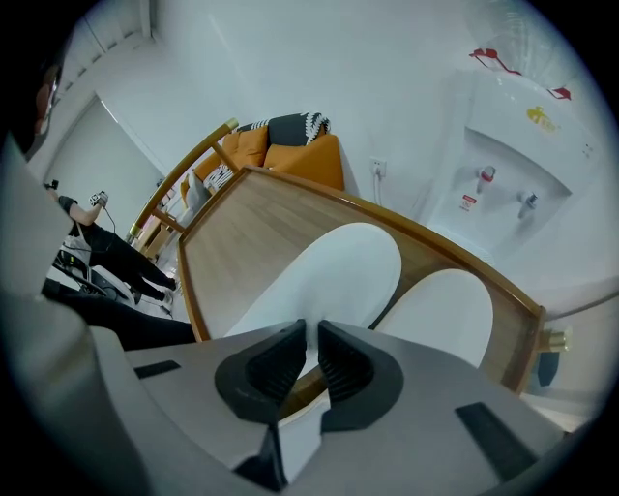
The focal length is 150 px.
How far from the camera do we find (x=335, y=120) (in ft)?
1.926

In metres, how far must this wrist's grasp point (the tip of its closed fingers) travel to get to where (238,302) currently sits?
0.128

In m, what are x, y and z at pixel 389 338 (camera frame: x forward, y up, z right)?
(0.074, -0.052, 0.045)

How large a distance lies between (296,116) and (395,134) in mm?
559

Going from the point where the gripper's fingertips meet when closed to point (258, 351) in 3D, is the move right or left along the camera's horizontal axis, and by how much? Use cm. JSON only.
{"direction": "left", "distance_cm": 2.0}

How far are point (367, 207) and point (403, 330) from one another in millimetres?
141

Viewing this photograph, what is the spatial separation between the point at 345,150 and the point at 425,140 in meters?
0.422

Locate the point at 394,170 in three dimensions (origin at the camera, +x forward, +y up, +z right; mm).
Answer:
(591, 382, 385)

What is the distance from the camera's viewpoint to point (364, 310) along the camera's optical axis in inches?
5.11

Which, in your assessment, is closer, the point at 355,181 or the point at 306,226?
the point at 306,226

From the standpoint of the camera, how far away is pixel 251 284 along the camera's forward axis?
0.193m

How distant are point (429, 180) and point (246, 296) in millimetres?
756

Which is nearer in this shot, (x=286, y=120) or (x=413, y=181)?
(x=413, y=181)

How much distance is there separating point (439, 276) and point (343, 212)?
13.7 cm

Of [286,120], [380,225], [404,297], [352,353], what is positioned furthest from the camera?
[286,120]

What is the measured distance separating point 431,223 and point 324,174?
60.1 centimetres

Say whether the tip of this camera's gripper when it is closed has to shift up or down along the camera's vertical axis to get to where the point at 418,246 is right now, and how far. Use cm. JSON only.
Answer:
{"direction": "up", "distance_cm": 5.7}

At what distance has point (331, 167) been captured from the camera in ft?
2.494

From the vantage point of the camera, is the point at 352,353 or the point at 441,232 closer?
the point at 352,353

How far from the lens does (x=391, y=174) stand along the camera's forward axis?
623 mm

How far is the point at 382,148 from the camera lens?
548mm

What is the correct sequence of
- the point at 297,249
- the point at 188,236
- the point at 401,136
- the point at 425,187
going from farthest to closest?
1. the point at 425,187
2. the point at 401,136
3. the point at 188,236
4. the point at 297,249

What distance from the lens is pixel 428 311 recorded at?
10.8 cm

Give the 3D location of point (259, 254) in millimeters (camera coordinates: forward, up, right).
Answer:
(213, -6, -80)

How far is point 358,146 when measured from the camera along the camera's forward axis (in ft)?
2.073

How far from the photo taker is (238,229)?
0.848ft

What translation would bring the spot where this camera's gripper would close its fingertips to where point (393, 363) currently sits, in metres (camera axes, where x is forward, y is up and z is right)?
(-0.056, 0.003, 0.043)
